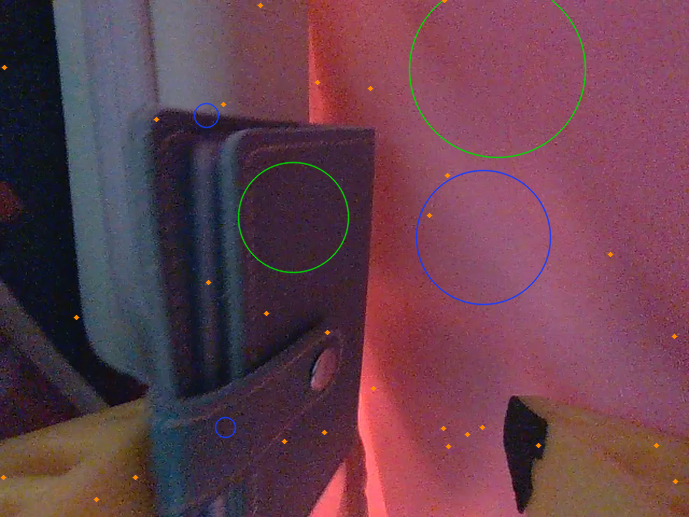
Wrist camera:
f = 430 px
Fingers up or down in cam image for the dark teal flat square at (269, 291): up
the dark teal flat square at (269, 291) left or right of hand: left
